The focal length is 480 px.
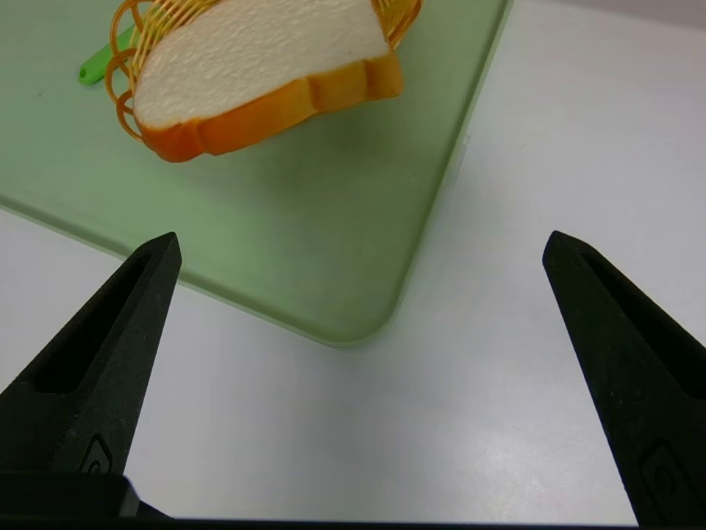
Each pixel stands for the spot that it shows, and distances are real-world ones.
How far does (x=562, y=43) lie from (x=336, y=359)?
21.7 cm

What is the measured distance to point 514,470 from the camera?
0.26 meters

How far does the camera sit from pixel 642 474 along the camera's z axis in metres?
0.08

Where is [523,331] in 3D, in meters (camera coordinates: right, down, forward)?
(0.092, 0.036, 0.264)

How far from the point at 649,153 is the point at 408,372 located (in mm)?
172

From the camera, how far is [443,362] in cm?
27.0

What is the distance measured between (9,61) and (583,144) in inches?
15.44

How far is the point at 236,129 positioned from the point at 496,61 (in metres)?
0.16

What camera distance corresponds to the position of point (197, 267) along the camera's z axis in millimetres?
297

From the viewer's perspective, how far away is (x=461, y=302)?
0.27m

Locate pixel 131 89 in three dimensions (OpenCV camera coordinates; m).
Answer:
(-0.125, -0.099, 0.261)

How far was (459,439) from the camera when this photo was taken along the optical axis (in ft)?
0.87

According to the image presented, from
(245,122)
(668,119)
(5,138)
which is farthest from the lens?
(5,138)

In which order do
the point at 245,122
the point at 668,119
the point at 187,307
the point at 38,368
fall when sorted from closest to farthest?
the point at 38,368
the point at 245,122
the point at 668,119
the point at 187,307

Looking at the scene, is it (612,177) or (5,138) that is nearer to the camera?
(612,177)

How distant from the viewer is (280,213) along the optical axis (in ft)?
0.95

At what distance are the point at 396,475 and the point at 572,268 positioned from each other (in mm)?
206

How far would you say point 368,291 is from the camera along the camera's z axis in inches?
10.98

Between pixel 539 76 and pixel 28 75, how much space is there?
0.34m

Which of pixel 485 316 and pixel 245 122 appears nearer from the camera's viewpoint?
pixel 245 122

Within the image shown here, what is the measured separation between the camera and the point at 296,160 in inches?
11.44

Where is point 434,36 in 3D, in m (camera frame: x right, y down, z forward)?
(0.047, -0.133, 0.282)
